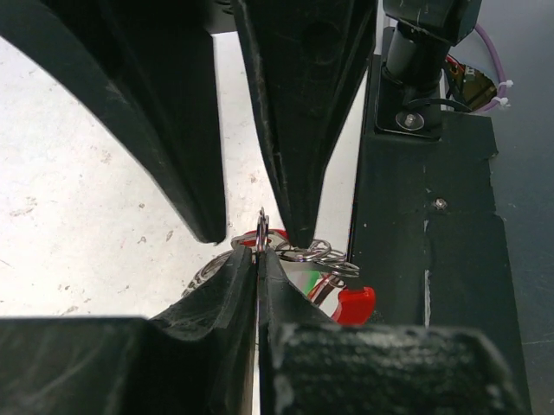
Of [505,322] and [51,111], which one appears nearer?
[505,322]

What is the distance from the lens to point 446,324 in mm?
291

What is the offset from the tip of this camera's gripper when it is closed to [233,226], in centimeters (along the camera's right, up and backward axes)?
(-3.2, 0.1, -18.8)

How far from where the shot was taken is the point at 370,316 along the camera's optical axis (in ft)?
0.968

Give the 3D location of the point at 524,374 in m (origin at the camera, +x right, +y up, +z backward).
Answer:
(0.180, -0.122, -0.272)

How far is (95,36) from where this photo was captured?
0.260 feet

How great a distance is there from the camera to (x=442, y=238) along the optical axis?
334 mm

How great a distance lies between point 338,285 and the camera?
17.3 centimetres

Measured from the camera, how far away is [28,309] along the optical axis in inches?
11.53

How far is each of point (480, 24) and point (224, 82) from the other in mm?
370

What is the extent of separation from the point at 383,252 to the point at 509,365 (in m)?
0.122

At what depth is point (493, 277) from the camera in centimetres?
31.4

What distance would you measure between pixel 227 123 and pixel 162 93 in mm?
321

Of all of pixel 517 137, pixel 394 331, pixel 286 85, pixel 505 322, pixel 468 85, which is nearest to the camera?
pixel 394 331

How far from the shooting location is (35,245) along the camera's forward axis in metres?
0.325

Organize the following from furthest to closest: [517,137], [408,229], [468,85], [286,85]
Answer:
[468,85], [517,137], [408,229], [286,85]

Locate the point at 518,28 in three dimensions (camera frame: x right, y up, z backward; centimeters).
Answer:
(33.3, 24.6, -52.0)

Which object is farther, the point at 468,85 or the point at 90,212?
the point at 468,85

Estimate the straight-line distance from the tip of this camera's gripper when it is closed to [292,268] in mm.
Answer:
16

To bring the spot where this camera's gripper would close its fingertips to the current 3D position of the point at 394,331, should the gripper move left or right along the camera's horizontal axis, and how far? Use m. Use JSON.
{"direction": "right", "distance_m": 0.018}

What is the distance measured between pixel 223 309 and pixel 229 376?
15mm

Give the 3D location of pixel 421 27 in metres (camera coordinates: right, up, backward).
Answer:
(0.135, 0.169, -0.353)

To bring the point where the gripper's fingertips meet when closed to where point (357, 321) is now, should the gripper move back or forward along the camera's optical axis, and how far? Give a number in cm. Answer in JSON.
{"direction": "forward", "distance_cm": 2.6}

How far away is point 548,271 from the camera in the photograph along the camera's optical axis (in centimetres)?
31.8

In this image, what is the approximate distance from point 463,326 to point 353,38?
27.7 cm

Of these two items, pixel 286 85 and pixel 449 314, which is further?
pixel 449 314

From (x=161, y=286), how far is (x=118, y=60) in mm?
250
